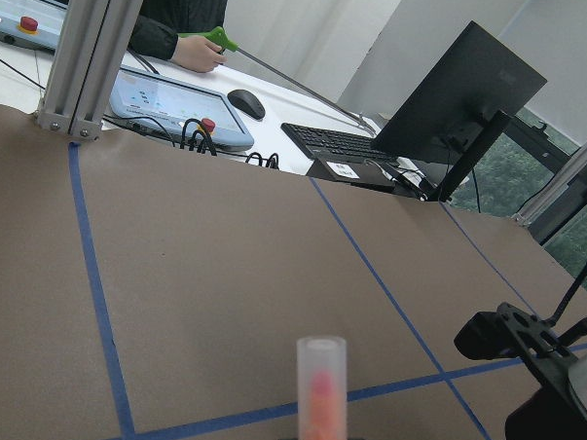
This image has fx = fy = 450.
Operator: Estimate the distance from the camera to the surface at (187, 39). Use centimeters.
Robot: approximately 113.6 centimetres
Operator: Is the surface at (181, 263) less than 80 centimetres from the camera? Write 1 for yes and 0 for no.
Robot: 1
Operator: How far away from the viewer does the surface at (478, 353) sit in centimeters?
Robot: approximately 35.6 centimetres
